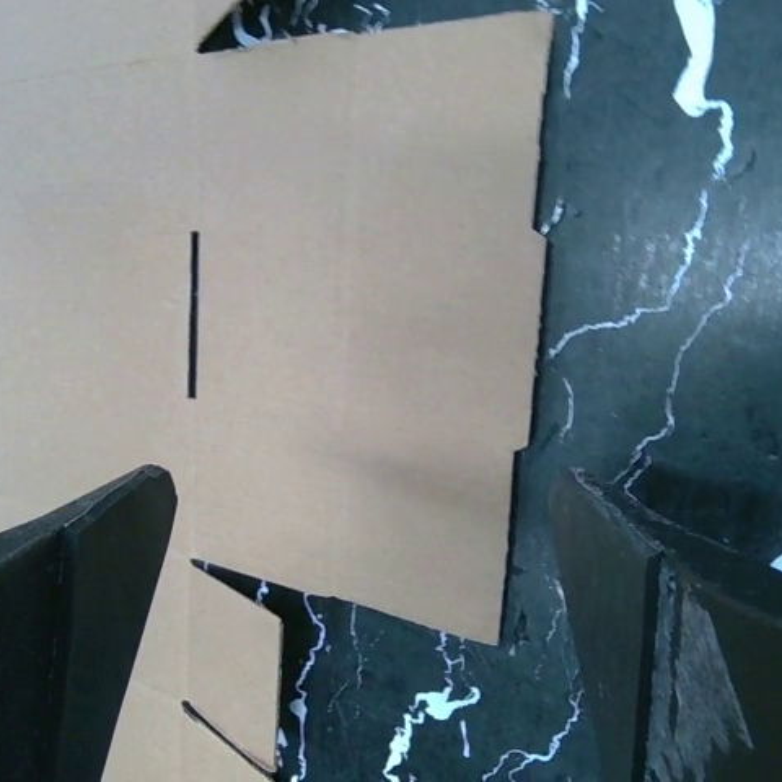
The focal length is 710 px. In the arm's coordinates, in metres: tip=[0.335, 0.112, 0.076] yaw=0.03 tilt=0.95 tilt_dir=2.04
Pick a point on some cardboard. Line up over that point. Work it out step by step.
Cardboard: at (59, 162)
Going straight down, the gripper lands at: (479, 449)
Gap right in the picture ≈ -0.183 m
Gap up in the picture ≈ 0.110 m
Picture right, in the arm's axes = (cos(yaw), sin(yaw)) = (cos(0.03), sin(0.03)) = (1.000, 0.030)
Picture up, in the arm's axes = (-sin(yaw), cos(yaw)) = (-0.030, 1.000)
Move = gap right · picture right + gap up · picture up = -0.183 · (1.000, 0.030) + 0.110 · (-0.030, 1.000) = (-0.186, 0.105) m
Goal = tip + move = (0.335, 0.112) + (-0.186, 0.105) = (0.149, 0.217) m
Distance to move = √((-0.186)² + 0.105²) = 0.214 m
Already lined up (within 0.02 m)? 0.214 ≥ 0.02, so no
